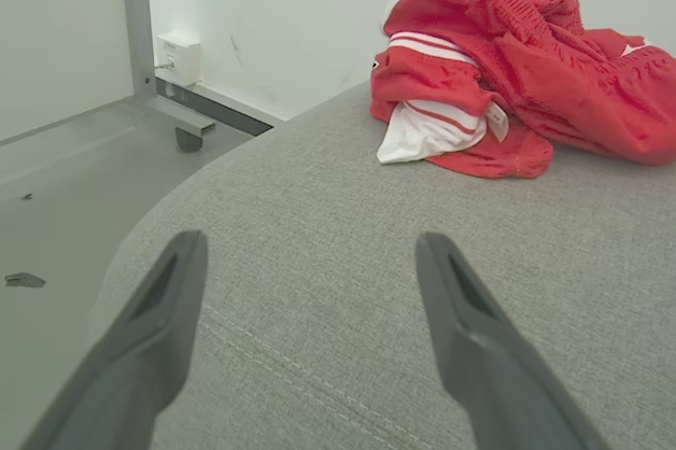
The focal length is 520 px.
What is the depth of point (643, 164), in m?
0.364
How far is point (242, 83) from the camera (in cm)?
107.2
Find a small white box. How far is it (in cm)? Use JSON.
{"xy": [179, 44], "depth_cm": 107.2}
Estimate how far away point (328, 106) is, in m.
0.473
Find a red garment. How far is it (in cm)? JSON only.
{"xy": [590, 98], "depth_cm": 32.3}
